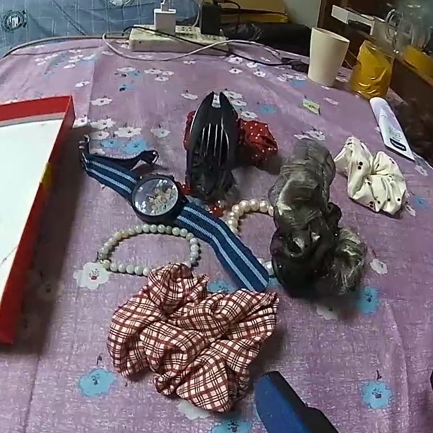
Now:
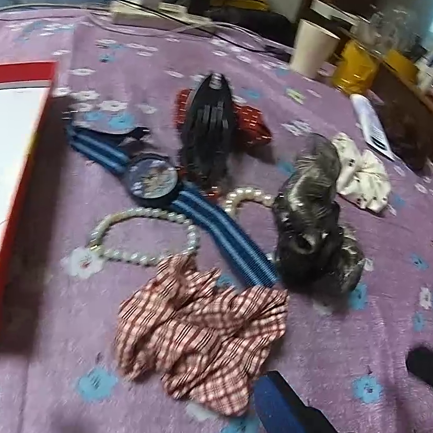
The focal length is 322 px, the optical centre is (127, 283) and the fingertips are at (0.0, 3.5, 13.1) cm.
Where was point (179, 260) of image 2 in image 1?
[169, 268]
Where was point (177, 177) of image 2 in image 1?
[179, 194]
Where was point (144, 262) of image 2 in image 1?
[146, 273]
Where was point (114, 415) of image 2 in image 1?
[110, 409]
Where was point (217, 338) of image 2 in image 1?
[201, 338]
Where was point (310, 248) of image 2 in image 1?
[299, 251]
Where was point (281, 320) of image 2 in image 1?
[268, 321]
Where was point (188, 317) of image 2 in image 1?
[178, 320]
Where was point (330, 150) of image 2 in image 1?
[321, 154]
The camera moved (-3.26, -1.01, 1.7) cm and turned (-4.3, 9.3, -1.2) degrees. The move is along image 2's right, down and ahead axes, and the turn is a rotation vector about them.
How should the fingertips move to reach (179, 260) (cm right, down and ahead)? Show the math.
Same point in image 1: (169, 268)
Lens distortion: small
With the camera's turn undone = (169, 268) rotated by (4.3, -9.3, 1.2) degrees = (117, 244)
Disparity in x = 117 - 179 = -62 px
Pixels from centre = 117 - 127 = -10 px
Depth = (focal length * move right - pixels from centre * move ahead) / disparity = (322 * (-3.26) - (-10) * 1.7) / (-62) = (-1049.72 - (-17)) / (-62) = -1032.72 / (-62) = 16.7 cm
Right of the camera = (x - centre x) * depth / focal length = (179 - 127) * 16.7 / 322 = 2.7 cm
Down from the camera = (y - centre y) * depth / focal length = (260 - 283) * 16.7 / 322 = -1.2 cm
Offset = (right, down, depth) - fingertips = (2.7, -1.2, 16.7) - (0.0, 3.5, 13.1) = (2.7, -4.7, 3.6) cm
Between the fingers? no
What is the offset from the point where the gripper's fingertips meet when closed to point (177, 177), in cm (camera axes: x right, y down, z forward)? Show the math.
Same point in image 1: (179, 194)
Lens distortion: small
With the camera's turn undone = (179, 194) rotated by (4.3, -9.3, 1.2) degrees = (129, 169)
Disparity in x = 129 - 177 = -48 px
Pixels from centre = 129 - 127 = 2 px
Depth = (focal length * move right - pixels from centre * move ahead) / disparity = (322 * (-3.26) - 2 * 1.7) / (-48) = (-1049.72 - 3.4) / (-48) = -1053.12 / (-48) = 21.9 cm
Right of the camera ~ 3.6 cm
Down from the camera ~ -7.6 cm
Offset = (right, down, depth) - fingertips = (3.6, -7.6, 21.9) - (0.0, 3.5, 13.1) = (3.6, -11.1, 8.8) cm
Between the fingers? no
